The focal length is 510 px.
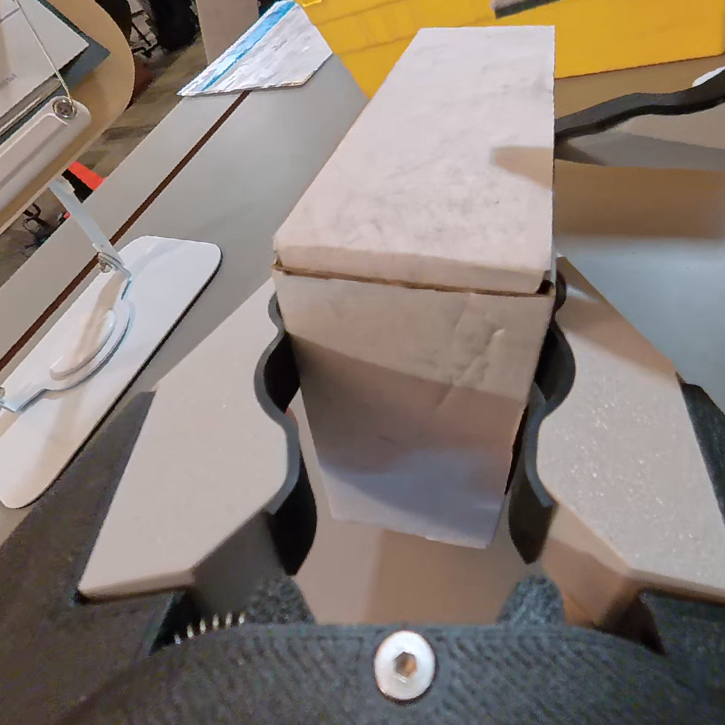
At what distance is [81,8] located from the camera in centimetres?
31.3

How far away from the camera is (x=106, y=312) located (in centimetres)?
43.3

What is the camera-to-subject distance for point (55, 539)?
2.85 inches

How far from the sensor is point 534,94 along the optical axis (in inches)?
4.84

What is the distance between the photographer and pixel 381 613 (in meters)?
0.201

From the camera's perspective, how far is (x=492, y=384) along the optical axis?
0.103m

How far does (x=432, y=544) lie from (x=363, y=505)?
0.063 metres

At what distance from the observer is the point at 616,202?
23.8 centimetres

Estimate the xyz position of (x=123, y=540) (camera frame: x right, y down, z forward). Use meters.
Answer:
(-0.030, 0.022, 0.072)

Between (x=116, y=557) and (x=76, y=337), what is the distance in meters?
0.413

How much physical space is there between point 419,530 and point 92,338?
1.158 ft

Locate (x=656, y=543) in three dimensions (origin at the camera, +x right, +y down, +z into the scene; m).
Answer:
(0.039, 0.023, 0.064)

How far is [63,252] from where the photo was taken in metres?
0.597

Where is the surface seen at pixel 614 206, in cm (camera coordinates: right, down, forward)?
(13.0, -8.0, 23.8)

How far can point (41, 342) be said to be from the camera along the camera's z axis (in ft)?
1.572
